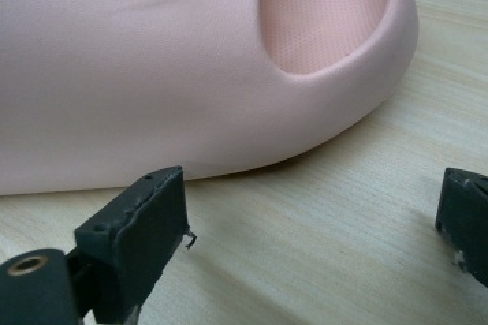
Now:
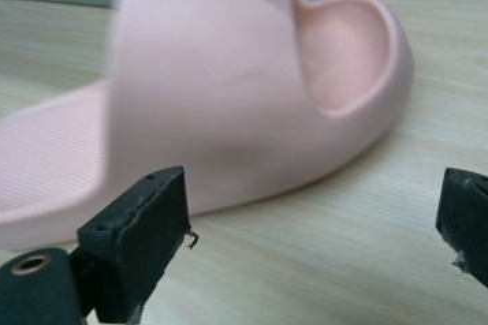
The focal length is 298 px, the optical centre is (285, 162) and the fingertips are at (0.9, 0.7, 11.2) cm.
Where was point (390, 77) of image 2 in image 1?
[381, 41]
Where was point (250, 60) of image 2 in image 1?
out of view
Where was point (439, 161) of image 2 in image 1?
[430, 165]
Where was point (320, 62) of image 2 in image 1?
[300, 18]
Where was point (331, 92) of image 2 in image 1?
[304, 54]
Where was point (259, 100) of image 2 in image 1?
[192, 42]
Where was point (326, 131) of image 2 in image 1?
[284, 100]
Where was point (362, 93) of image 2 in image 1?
[343, 57]
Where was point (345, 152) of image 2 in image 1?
[308, 133]
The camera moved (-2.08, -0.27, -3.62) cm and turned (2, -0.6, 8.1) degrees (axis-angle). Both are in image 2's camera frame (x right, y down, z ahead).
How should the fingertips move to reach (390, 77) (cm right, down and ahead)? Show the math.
Match in image 1: (381, 41)
Lens distortion: small
Without the rotation = (381, 41) rotated by (-2, 0.6, -8.1) degrees = (366, 40)
Disparity in y = 40 − 77 = -37 px
Pixels from centre = 40 − 162 = -122 px
Depth = (focal length × move down − pixels from centre × move ahead) / disparity = (298 × (-0.27) − (-122) × (-3.62)) / (-37) = (-80.46 − 441.64) / (-37) = -522.1 / (-37) = 14.1 cm
Right of the camera = (x − centre x) × depth / focal length = (390 − 285) × 14.1 / 298 = 5.0 cm
Down from the camera = (y − centre y) × depth / focal length = (77 − 162) × 14.1 / 298 = -4.0 cm
Offset = (right, down, depth) − fingertips = (5.0, -4.0, 14.1) − (0.9, 0.7, 11.2) = (4.1, -4.7, 2.9) cm
Would the fingertips close on that exact spot? no
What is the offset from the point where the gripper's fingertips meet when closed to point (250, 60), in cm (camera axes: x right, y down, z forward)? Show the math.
Match in image 1: out of view, so can't triangulate
Depth ≈ 12.2 cm
Right of the camera = (x − centre x) × depth / focal length = (250 − 285) × 12.2 / 298 = -1.4 cm
Down from the camera = (y − centre y) × depth / focal length = (60 − 162) × 12.2 / 298 = -4.2 cm
Offset = (right, down, depth) − fingertips = (-1.4, -4.2, 12.2) − (0.9, 0.7, 11.2) = (-2.3, -4.9, 1.0) cm
Would the fingertips close on that exact spot? no
